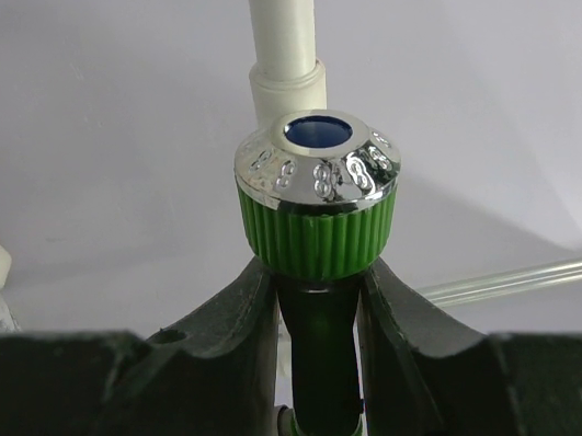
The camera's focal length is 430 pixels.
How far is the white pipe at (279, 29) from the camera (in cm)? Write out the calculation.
Actual size: about 2.5 cm
Edges: (253, 32), (313, 26)
Size in pixels = sqrt((313 - 253)^2 + (32 - 26)^2) = 60 px
Depth = focal length * actual size / size in pixels = 430 * 2.5 / 60 = 17.9 cm
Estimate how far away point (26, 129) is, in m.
0.467
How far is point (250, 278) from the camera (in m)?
0.109
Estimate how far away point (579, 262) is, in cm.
71.8
